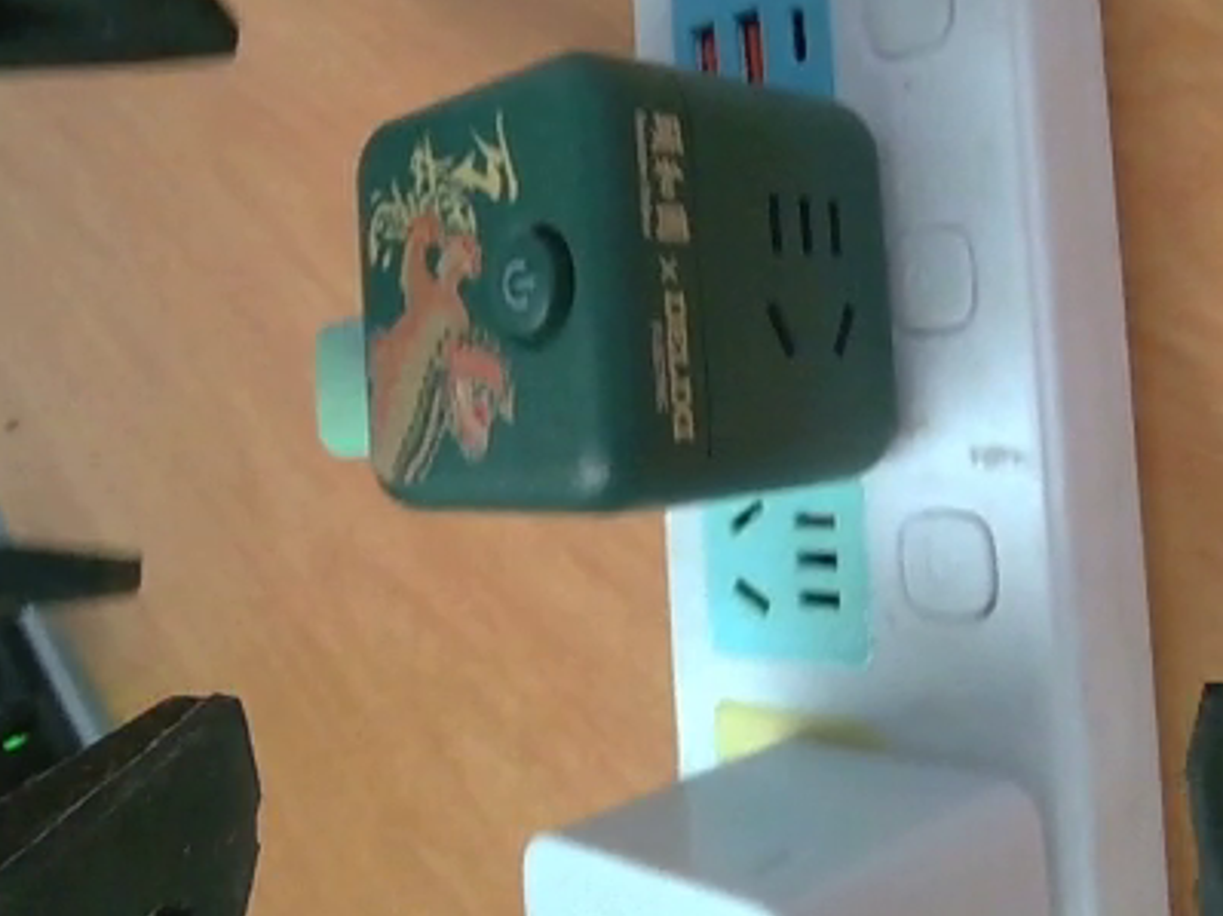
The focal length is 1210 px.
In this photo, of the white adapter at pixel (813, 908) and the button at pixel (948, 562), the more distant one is the button.
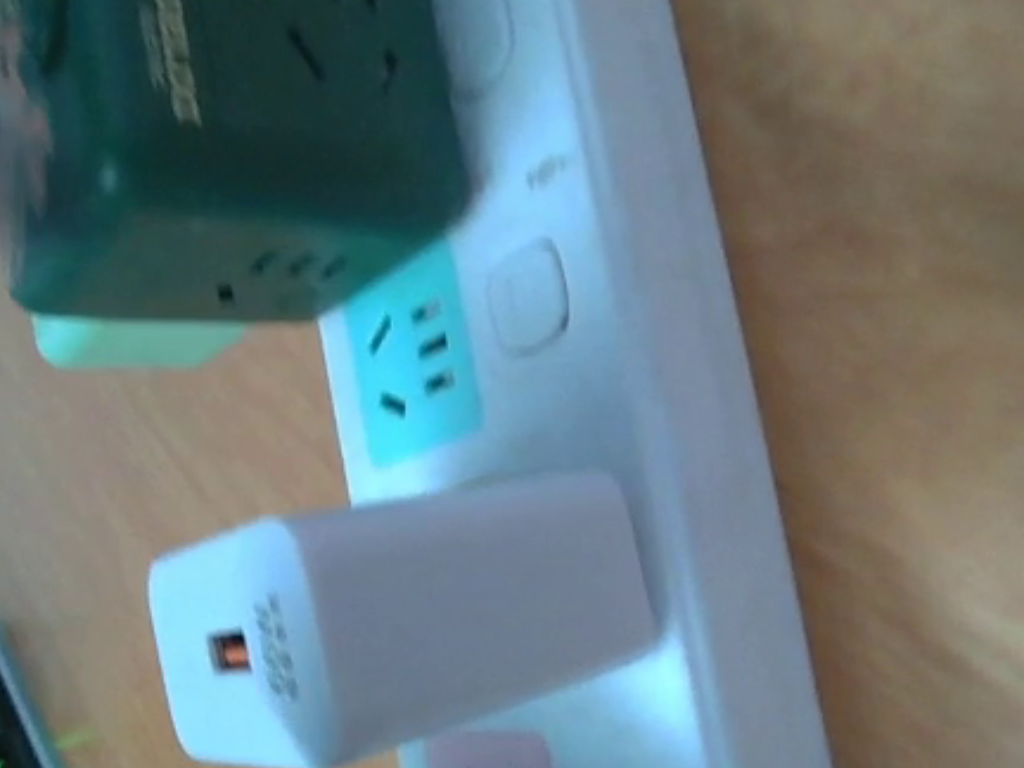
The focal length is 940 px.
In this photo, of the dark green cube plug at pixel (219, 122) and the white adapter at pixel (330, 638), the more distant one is the dark green cube plug.
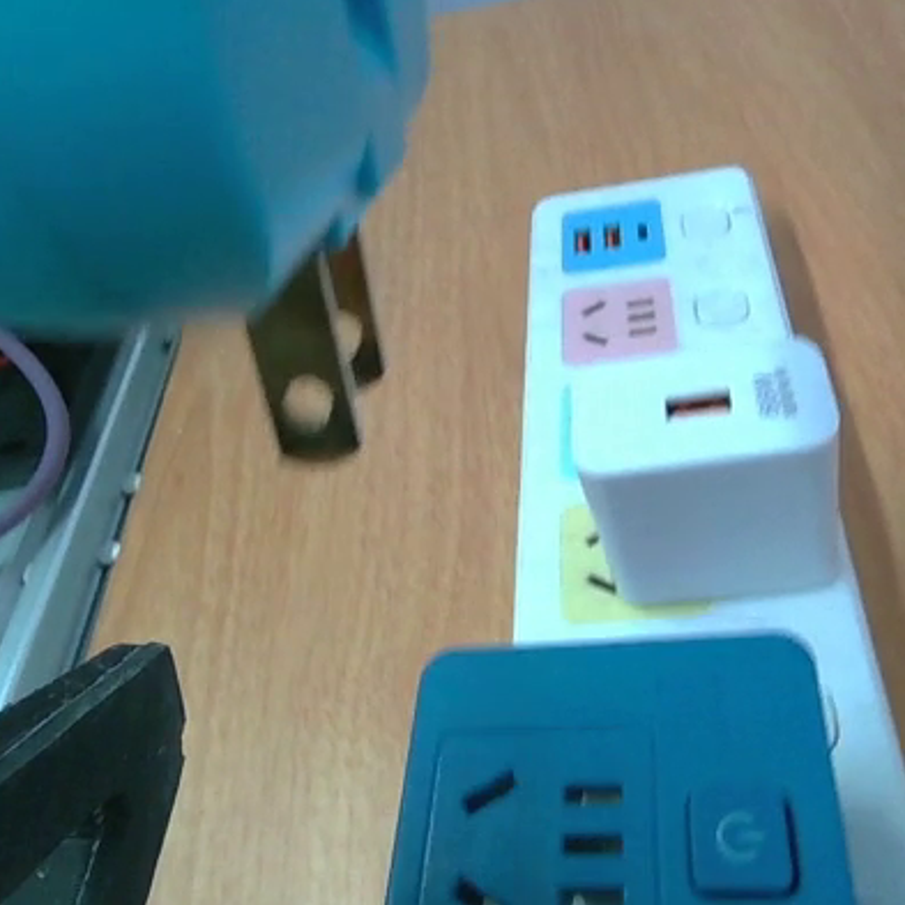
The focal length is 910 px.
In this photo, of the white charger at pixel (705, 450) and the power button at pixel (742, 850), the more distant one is the white charger.
